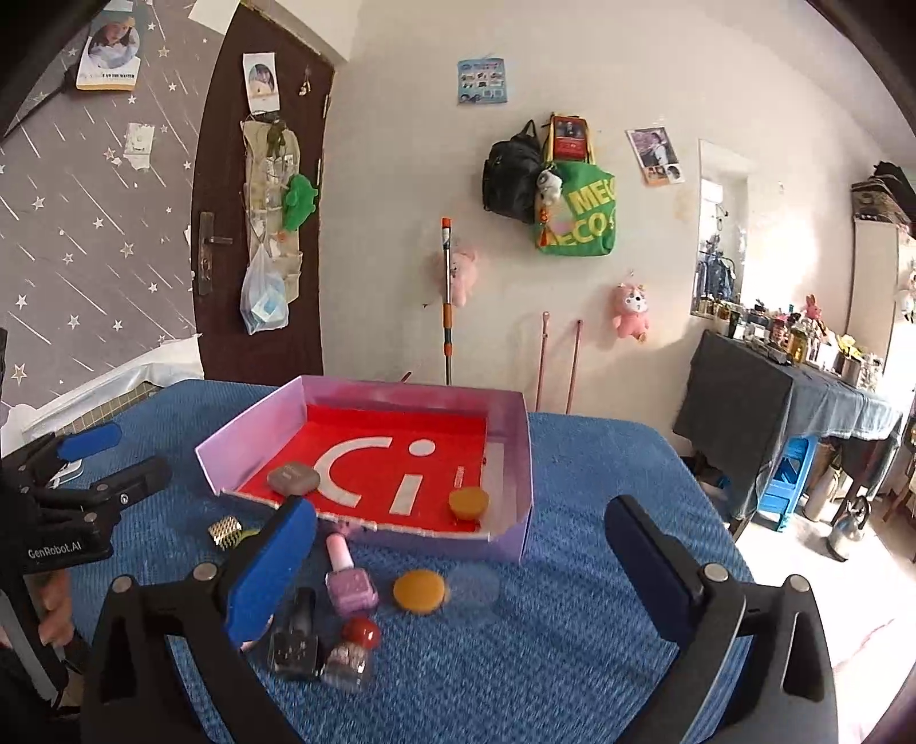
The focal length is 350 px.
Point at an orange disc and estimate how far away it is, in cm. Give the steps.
Location: (468, 502)
Edge pixels: (448, 504), (489, 504)
Span in pixels = 489 − 448 = 41 px
Actual span ≈ 3.8 cm
Distance = focal length × actual span ÷ span in pixels = 350 × 3.8 ÷ 41 = 32.4 cm
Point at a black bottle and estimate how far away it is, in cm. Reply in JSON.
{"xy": [295, 641], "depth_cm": 16.7}
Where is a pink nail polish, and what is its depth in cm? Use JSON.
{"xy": [350, 578], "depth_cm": 22.5}
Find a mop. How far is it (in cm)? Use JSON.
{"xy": [447, 297], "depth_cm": 135.3}
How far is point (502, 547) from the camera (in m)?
0.26
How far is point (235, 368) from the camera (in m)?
1.04
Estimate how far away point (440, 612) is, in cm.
22.3
